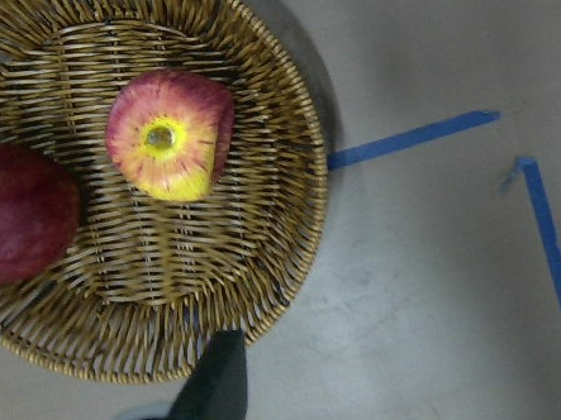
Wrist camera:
**Question:** Can the hand, opened 4cm, get around the apple at (171, 119)?
**Answer:** no

**Question:** Can you tell how far the apple at (171, 119) is from the camera (centimetres)? Tell me briefly.
**Answer:** Approximately 28.6cm.

